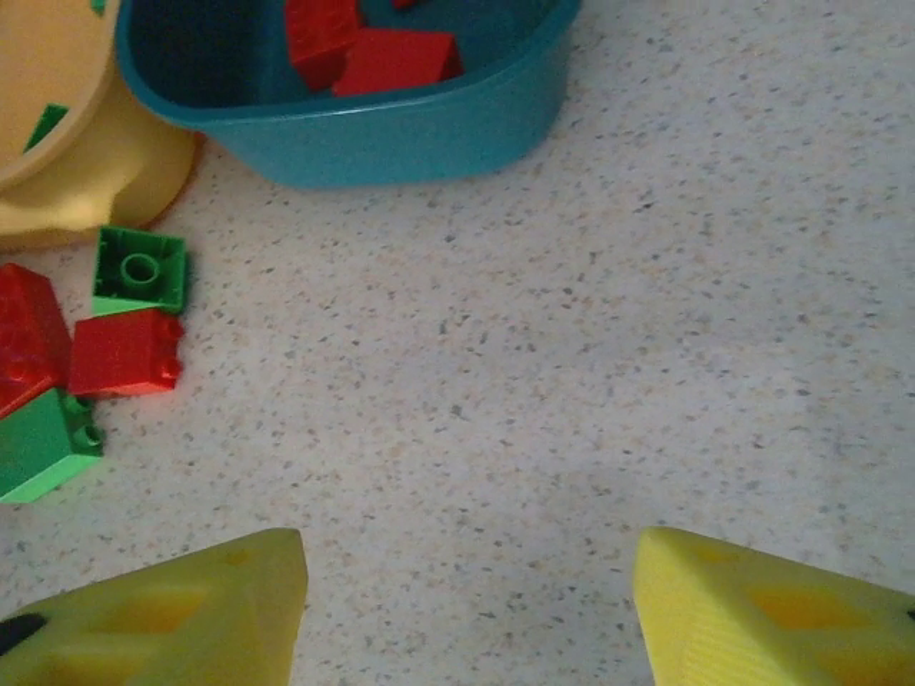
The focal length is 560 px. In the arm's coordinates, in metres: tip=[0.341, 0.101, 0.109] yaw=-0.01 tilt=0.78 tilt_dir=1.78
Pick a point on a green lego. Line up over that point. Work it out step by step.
Green lego: pixel (49, 439)
Where the gripper would land: (530, 538)
Offset right in the picture ~ -0.185 m
Offset up in the picture ~ 0.036 m
Picture right, in the arm's axes = (cos(yaw), sin(yaw)) = (cos(-0.01), sin(-0.01)) = (1.000, -0.010)
Picture up, in the arm's axes = (-sin(yaw), cos(yaw)) = (0.010, 1.000)
Move = offset right * picture right + offset up * picture up = -0.185 * (1.000, -0.010) + 0.036 * (0.010, 1.000) = (-0.185, 0.038) m
Goal = tip + move = (0.341, 0.101) + (-0.185, 0.038) = (0.156, 0.139) m
Distance to move = sqrt((-0.185)**2 + 0.038**2) = 0.189 m
Already lined up (within 0.02 m)? 0.189 >= 0.02, so no
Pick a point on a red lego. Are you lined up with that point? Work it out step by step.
Red lego: pixel (125, 350)
Where the gripper would land: (530, 538)
Offset right in the picture ~ -0.156 m
Offset up in the picture ~ 0.070 m
Picture right, in the arm's axes = (cos(yaw), sin(yaw)) = (cos(-0.01), sin(-0.01)) = (1.000, -0.010)
Picture up, in the arm's axes = (-sin(yaw), cos(yaw)) = (0.010, 1.000)
Move = offset right * picture right + offset up * picture up = -0.156 * (1.000, -0.010) + 0.070 * (0.010, 1.000) = (-0.155, 0.072) m
Goal = tip + move = (0.341, 0.101) + (-0.155, 0.072) = (0.186, 0.173) m
Distance to move = sqrt((-0.155)**2 + 0.072**2) = 0.171 m
Lined up (within 0.02 m)? 0.171 >= 0.02, so no
